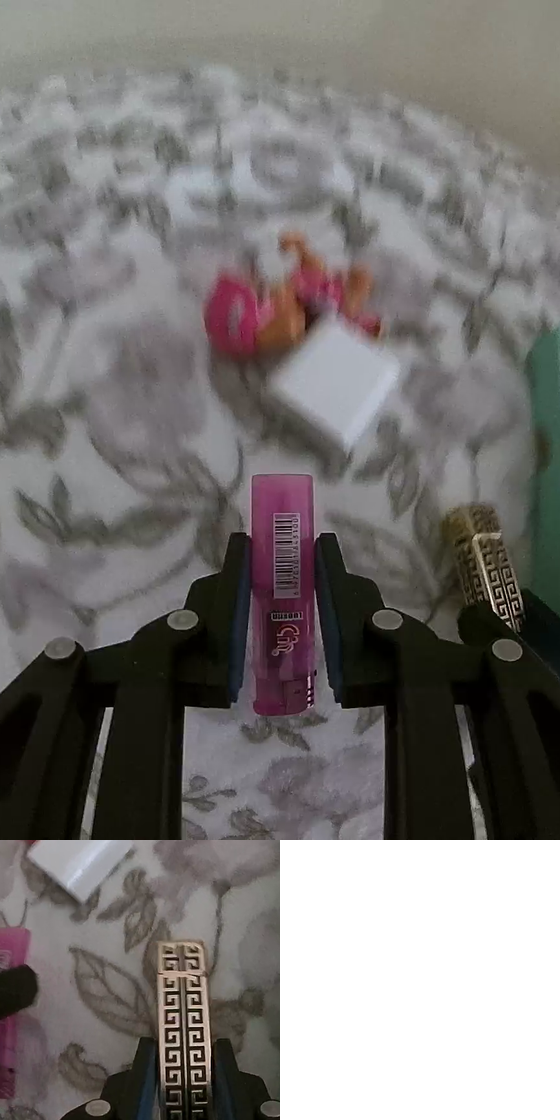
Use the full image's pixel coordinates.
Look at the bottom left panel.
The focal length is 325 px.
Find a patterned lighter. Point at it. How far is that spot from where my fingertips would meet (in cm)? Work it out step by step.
Where the fingertips would meet: at (183, 1051), depth ≈ 12.9 cm
Patterned lighter: at (185, 1039), depth ≈ 11.4 cm
Ahead = object depth - fingertip depth = 11.4 - 12.9 = -1.5 cm
Right of the fingertips ≈ 0.1 cm
Down from the fingertips ≈ -0.9 cm
Total distance = √(ahead² + right² + down²) = √((-1.5)² + 0.1² + (-0.9)²) = 1.8 cm
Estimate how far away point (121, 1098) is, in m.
0.085
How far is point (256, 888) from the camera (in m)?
0.148
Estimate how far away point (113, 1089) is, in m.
0.091
